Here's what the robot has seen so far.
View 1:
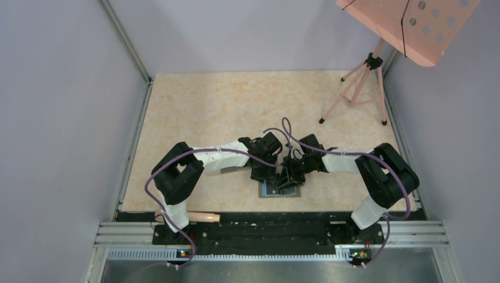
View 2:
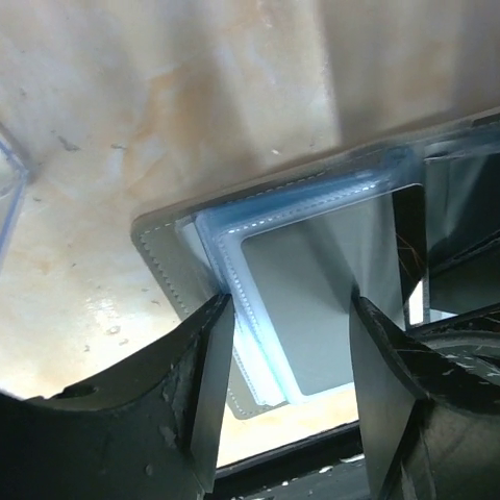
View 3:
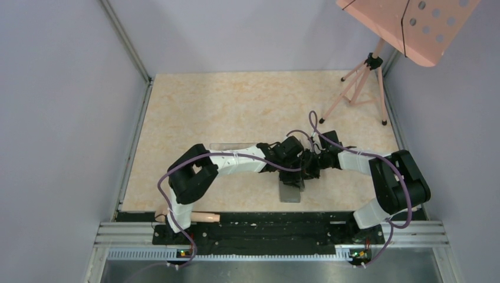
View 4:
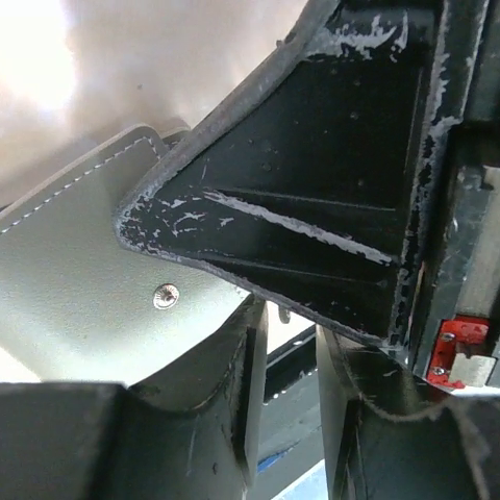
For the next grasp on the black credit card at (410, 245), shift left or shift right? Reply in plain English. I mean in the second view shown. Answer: Measured against the claw, the black credit card at (410, 245) lies right.
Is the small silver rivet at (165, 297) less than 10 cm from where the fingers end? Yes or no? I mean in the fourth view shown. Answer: Yes
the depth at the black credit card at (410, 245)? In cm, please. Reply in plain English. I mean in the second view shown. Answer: The camera depth at the black credit card at (410, 245) is 14.2 cm.
